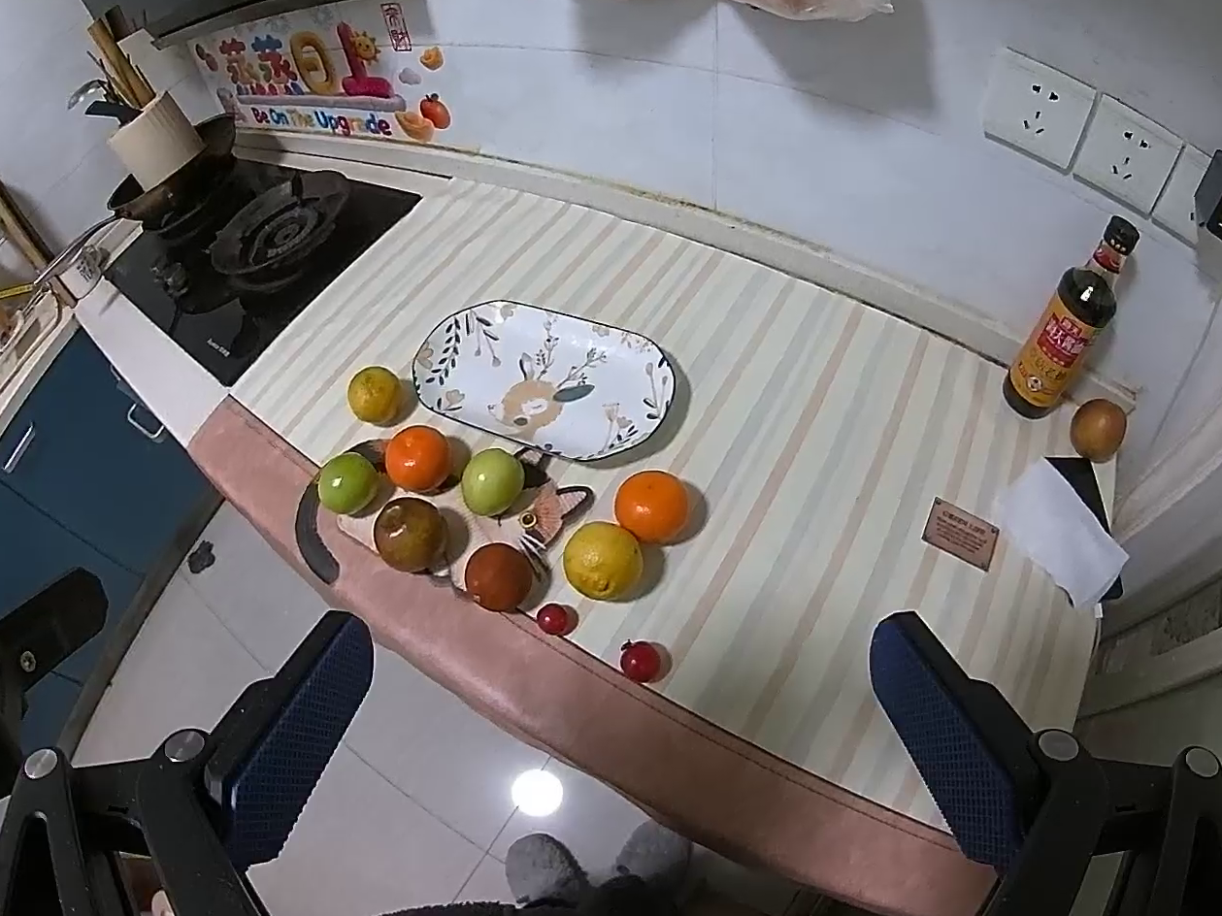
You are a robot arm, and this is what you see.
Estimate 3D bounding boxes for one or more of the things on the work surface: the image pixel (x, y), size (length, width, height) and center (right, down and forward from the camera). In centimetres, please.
1. brown egg: [498, 576], [4.8, 4.8, 4.8], [-8.8, 10.3, 48.5] cm
2. brown egg: [410, 534], [6.0, 5.3, 5.7], [-17.1, 7.4, 50.6] cm
3. yellow lemon: [374, 396], [5.0, 4.4, 5.4], [-24.1, -5.5, 59.0] cm
4. white patterned plate: [566, 386], [27.2, 14.8, 2.0], [-7.3, -8.3, 60.9] cm

